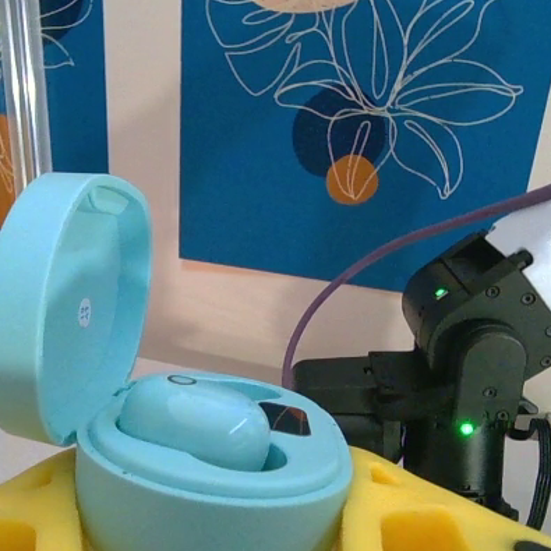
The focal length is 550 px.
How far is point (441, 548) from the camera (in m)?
0.069
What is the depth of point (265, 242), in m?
0.730
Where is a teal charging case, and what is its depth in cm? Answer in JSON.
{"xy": [195, 532], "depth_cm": 6.7}
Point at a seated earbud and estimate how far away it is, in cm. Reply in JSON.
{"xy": [208, 420], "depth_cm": 7.8}
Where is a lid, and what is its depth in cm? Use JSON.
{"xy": [34, 285], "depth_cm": 7.6}
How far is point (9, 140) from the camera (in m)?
0.786
